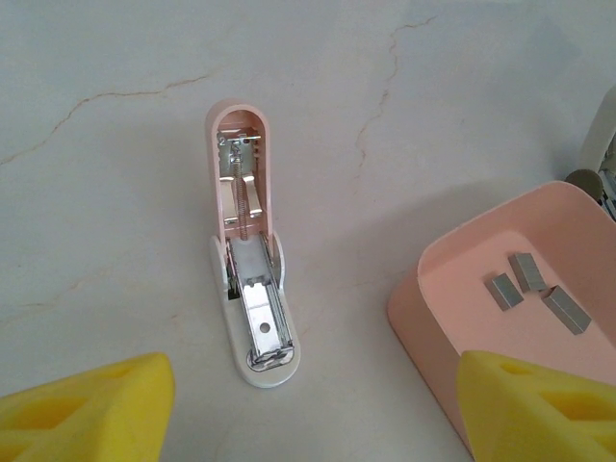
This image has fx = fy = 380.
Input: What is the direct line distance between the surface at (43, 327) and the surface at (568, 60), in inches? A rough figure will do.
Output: 18 in.
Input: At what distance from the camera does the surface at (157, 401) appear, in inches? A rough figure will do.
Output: 3 in.
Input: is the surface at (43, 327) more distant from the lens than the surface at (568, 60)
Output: No.
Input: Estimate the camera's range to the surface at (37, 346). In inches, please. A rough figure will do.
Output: 6 in.
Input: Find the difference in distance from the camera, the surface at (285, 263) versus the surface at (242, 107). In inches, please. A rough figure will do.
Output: 2 in.
